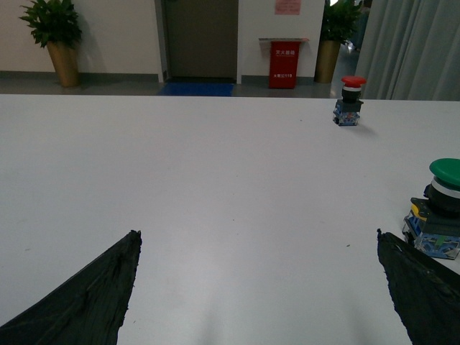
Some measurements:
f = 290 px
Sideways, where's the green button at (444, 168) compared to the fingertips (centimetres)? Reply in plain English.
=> The lateral move that lines the hand up with the green button at (444, 168) is 14.3 centimetres right.
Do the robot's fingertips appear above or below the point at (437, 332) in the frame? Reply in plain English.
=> In the frame, the robot's fingertips are above the point at (437, 332).
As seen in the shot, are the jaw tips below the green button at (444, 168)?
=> Yes.
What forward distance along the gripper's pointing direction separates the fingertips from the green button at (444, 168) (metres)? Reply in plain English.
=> Depth-wise, along the approach, the green button at (444, 168) lies in front of the fingers by 0.101 metres.
